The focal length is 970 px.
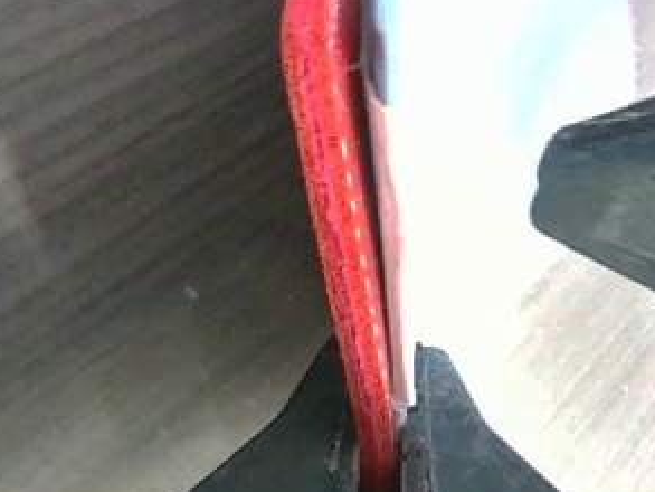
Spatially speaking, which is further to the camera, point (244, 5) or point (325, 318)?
point (325, 318)

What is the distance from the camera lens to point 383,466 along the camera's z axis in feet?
0.363

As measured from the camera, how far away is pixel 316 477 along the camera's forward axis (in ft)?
0.298

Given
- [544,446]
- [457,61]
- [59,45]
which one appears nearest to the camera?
[59,45]

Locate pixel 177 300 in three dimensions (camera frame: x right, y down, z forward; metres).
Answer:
(-0.021, 0.008, 0.139)

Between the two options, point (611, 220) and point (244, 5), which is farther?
point (611, 220)

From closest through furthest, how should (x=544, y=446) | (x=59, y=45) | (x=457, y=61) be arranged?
(x=59, y=45), (x=457, y=61), (x=544, y=446)

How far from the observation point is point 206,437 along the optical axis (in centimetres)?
15.1

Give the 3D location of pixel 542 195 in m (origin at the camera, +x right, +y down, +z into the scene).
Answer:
(0.036, -0.008, 0.159)

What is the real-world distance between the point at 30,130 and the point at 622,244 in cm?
9.5

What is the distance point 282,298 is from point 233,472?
66mm

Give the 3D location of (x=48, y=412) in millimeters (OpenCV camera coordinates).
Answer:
(-36, 21, 127)

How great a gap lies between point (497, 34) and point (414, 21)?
26 mm

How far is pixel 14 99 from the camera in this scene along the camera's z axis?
112 millimetres

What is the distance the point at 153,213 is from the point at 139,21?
0.026 meters

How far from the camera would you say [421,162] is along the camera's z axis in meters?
0.151

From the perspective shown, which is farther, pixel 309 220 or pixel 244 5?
pixel 309 220

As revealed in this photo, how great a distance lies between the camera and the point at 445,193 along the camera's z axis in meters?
0.161

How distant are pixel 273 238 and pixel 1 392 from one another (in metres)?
0.048

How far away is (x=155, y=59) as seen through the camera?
0.411 feet

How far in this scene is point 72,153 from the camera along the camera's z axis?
0.120m

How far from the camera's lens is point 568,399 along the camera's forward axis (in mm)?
258
